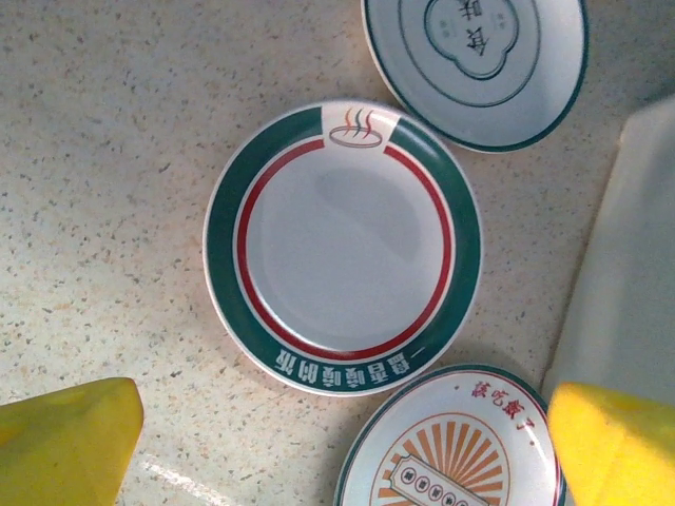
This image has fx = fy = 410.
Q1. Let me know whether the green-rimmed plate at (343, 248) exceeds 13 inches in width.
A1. Nope

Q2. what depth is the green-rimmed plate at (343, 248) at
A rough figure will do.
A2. Somewhere near 10 inches.

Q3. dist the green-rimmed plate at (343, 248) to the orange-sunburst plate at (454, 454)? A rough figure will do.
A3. Close to 7 inches.

